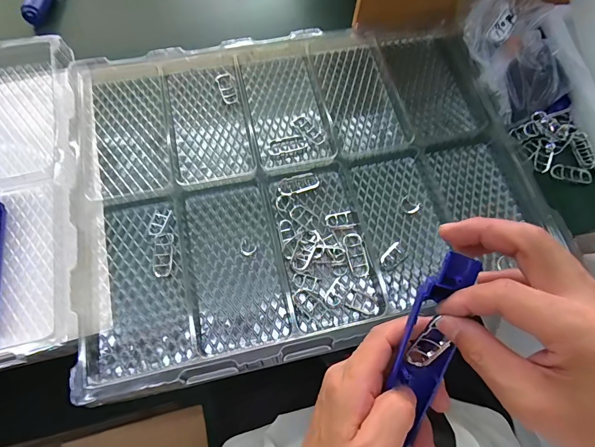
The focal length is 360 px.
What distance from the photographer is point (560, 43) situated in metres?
0.53

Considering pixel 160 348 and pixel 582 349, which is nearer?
pixel 582 349

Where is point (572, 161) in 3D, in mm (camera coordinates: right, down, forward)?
(372, -84, 488)

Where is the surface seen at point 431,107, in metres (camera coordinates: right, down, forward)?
(0.194, -0.167, 0.523)

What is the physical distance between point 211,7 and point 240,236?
773 mm

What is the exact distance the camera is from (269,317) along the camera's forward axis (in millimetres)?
402

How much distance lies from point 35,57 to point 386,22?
51.7 centimetres

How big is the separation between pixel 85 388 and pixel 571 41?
0.76 m

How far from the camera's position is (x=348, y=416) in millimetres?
233

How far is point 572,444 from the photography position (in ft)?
0.61

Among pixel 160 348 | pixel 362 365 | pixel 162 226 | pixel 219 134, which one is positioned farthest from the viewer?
pixel 219 134

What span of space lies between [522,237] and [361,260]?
22.4 centimetres

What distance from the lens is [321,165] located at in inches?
18.65

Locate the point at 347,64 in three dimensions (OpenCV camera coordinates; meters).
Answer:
(0.075, -0.238, 0.542)

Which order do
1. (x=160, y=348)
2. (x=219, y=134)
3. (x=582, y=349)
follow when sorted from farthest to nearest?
(x=219, y=134), (x=160, y=348), (x=582, y=349)

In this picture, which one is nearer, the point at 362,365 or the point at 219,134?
the point at 362,365

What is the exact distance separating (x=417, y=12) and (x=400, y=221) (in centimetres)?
32.2

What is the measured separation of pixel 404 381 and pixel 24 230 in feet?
1.47

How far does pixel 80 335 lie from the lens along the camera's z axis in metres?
0.36

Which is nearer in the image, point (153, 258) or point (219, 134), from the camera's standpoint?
point (153, 258)

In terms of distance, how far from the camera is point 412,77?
1.784ft

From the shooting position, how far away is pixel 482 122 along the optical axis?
495 millimetres

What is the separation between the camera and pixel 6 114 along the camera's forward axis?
483 mm
